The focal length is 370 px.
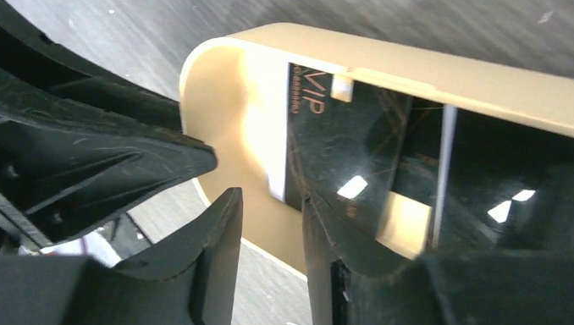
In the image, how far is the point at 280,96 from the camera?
0.545ft

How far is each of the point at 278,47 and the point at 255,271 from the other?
0.20 metres

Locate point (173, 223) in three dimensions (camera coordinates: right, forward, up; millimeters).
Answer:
(-105, 336, -57)

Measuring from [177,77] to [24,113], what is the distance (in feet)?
0.40

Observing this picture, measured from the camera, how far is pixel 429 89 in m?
0.10

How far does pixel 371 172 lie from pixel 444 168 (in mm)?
31

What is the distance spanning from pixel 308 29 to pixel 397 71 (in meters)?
0.05

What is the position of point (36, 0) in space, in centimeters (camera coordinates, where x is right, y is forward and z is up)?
(-21.8, 30.7, 14.1)

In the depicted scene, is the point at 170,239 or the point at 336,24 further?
the point at 336,24

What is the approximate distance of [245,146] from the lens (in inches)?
7.68

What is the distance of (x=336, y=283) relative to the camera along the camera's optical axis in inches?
2.75

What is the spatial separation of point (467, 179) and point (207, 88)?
0.11 metres

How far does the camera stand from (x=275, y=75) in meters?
0.16

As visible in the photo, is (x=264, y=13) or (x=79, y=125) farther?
(x=264, y=13)

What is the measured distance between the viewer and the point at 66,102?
0.13m

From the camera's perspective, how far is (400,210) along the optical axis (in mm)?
157

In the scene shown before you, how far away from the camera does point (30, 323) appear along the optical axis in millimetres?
30

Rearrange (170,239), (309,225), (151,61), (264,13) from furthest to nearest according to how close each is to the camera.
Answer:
1. (151,61)
2. (264,13)
3. (309,225)
4. (170,239)

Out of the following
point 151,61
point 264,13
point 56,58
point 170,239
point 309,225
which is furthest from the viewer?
point 151,61

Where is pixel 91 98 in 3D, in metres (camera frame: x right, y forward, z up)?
(-0.087, 0.158, 0.028)

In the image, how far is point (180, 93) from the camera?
159 mm

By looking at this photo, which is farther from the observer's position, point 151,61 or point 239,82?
point 151,61

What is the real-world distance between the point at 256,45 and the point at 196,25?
0.300ft
